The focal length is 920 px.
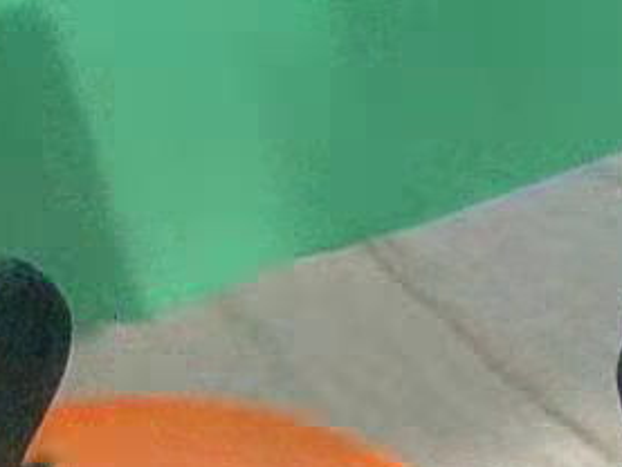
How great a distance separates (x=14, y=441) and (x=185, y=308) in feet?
1.408

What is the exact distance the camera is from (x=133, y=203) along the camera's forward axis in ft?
1.635

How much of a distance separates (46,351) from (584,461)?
28.5cm

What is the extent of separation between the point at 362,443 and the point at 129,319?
0.189 metres

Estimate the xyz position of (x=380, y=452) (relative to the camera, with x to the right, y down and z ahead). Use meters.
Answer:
(0.026, 0.082, 0.341)

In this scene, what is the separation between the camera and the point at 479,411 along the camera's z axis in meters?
0.379

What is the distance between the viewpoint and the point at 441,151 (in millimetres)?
557

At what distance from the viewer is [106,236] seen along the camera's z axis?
49.8cm

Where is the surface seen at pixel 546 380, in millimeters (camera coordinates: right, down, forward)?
(100, 63, 392)

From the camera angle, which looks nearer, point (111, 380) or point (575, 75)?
point (111, 380)

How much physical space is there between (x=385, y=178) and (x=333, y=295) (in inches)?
3.57

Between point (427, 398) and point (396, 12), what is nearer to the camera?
point (427, 398)

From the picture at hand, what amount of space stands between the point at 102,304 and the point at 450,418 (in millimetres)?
221

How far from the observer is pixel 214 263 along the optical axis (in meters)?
0.526

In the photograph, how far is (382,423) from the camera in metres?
0.384

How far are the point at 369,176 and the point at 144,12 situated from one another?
0.163m

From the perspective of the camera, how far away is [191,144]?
0.500 metres

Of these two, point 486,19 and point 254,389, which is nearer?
point 254,389

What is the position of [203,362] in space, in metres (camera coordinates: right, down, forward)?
(-0.054, 0.066, 0.455)

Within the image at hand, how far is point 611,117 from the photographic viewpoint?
59.6 centimetres

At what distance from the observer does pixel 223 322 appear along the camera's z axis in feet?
1.611
